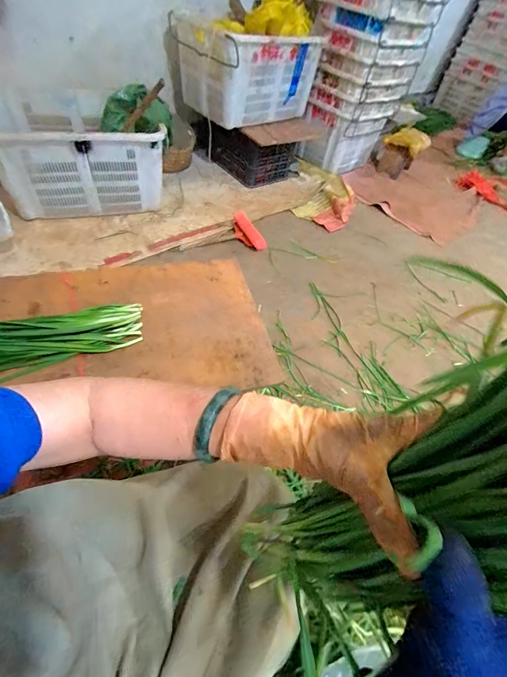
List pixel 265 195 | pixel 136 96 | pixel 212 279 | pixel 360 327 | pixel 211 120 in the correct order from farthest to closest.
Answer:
pixel 265 195 > pixel 211 120 > pixel 136 96 > pixel 360 327 > pixel 212 279

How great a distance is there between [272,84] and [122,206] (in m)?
0.875

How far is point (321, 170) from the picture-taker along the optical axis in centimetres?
189.2

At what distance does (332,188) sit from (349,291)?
0.774 meters

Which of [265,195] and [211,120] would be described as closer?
[211,120]

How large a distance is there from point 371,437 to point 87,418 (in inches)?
8.88

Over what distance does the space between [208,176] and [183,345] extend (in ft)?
4.357

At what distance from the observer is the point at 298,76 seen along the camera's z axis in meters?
1.535

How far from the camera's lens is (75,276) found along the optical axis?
0.730 metres

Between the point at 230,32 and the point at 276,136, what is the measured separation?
0.440 metres

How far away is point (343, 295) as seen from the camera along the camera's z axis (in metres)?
1.338

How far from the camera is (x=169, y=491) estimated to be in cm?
43.8

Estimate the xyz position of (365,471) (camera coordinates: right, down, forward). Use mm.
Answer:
(72, 86, 202)

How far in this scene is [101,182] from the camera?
4.183 feet

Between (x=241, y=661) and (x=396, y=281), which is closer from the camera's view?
(x=241, y=661)

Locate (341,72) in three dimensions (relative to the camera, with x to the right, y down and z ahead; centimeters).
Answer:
(44.4, -134.0, 158.2)

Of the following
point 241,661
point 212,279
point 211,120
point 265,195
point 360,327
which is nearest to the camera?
point 241,661

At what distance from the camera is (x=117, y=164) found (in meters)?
1.278

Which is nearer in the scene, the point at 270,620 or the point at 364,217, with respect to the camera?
the point at 270,620

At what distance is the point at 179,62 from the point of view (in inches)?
50.96

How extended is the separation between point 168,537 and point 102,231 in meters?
1.406

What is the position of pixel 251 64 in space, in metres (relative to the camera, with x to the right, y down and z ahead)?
(-0.008, -1.146, 1.312)

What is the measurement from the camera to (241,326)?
70.1 cm
